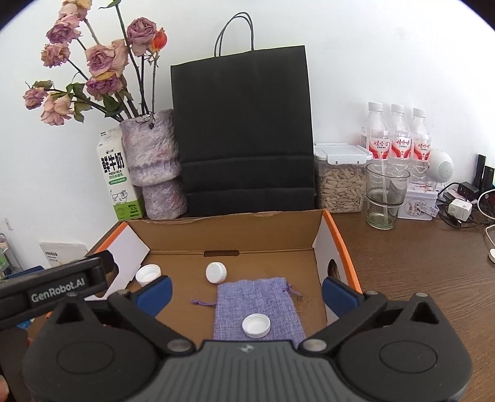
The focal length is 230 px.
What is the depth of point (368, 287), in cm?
26.3
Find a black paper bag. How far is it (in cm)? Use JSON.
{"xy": [244, 136], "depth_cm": 38.3}
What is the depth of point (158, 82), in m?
0.429
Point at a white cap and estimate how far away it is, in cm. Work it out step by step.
Position in the image: (256, 325)
Endpoints: (243, 332), (270, 319)
Apparent size = sqrt((270 - 243)^2 + (332 - 319)^2) = 30 px
Real size: about 3.1 cm
Depth = focal length * real size / apparent size = 230 * 3.1 / 30 = 23.8 cm
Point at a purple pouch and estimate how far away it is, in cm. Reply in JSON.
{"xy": [263, 297], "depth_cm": 26.3}
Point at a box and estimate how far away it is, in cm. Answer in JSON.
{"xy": [223, 232], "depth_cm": 34.3}
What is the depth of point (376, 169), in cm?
37.3
